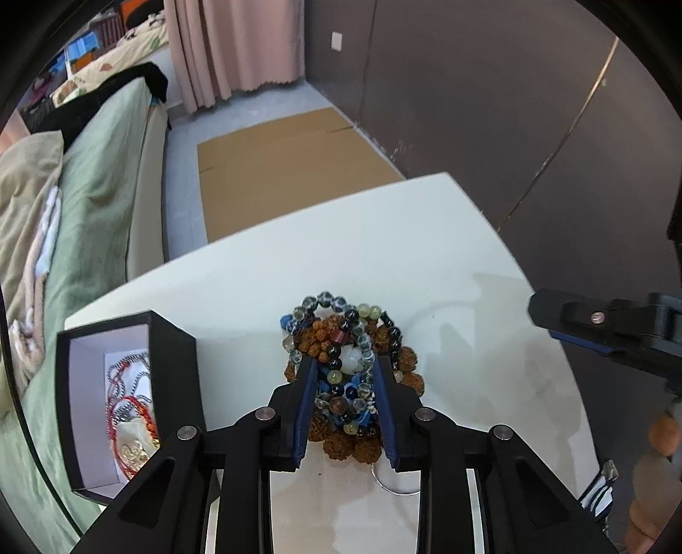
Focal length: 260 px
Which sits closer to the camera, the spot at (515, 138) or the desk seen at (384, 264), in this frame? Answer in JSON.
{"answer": "desk seen at (384, 264)"}

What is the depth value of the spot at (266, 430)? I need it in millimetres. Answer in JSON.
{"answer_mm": 71}

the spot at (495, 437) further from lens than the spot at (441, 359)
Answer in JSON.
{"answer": false}

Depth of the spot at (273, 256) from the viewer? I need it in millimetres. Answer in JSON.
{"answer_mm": 197}

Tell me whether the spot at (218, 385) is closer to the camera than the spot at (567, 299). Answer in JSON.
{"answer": false}

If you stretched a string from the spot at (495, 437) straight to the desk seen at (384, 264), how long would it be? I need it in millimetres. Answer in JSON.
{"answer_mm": 152}

